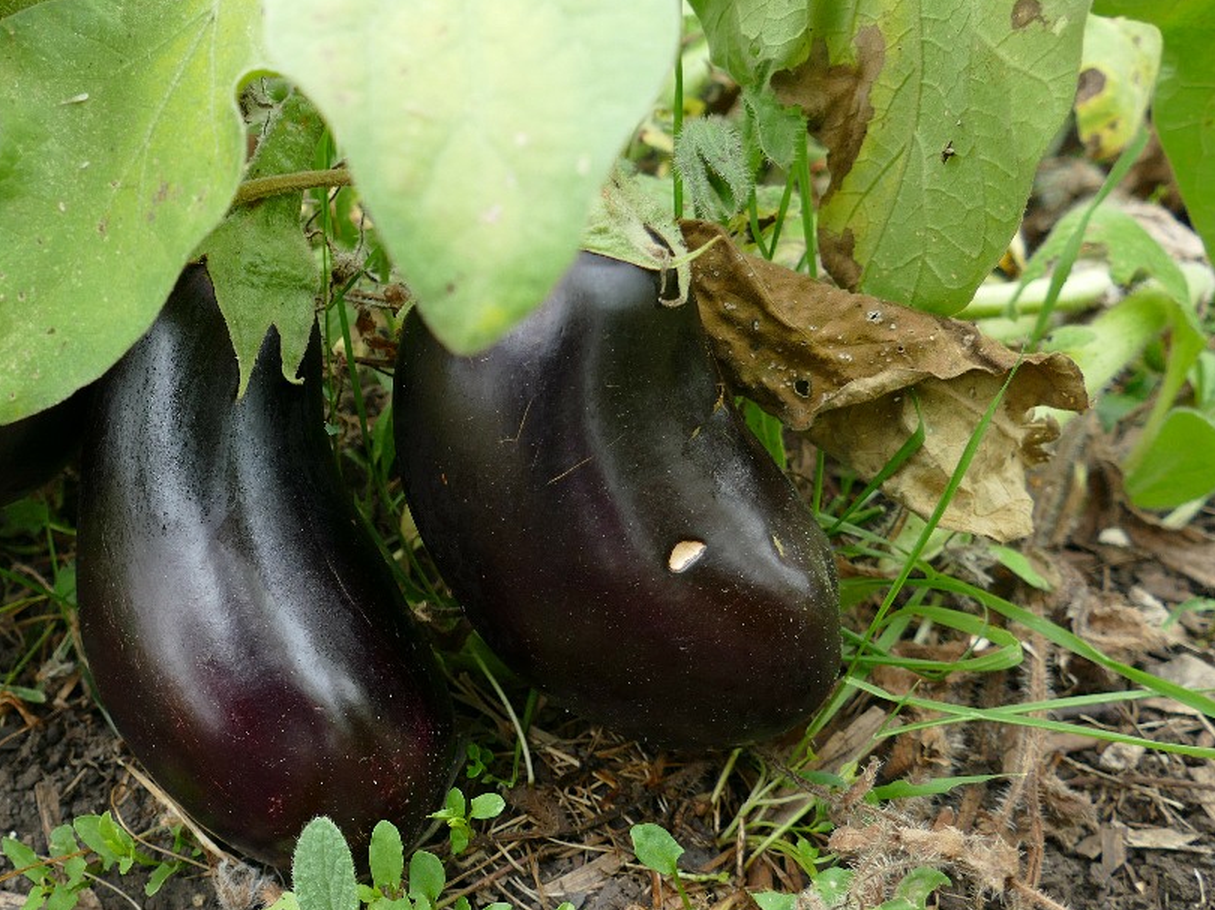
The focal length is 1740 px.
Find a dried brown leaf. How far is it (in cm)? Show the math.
Location: (884, 383)
Edges: (692, 279), (1037, 462)
Span in the image = √((1037 - 692)² + (462 - 279)²) = 391 px
True span ≈ 9.4 cm
Depth = focal length × true span / span in the image = 1740 × 9.4 / 391 = 41.8 cm
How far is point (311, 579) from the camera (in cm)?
39.2
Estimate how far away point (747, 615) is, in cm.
38.1
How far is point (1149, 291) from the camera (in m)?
0.54
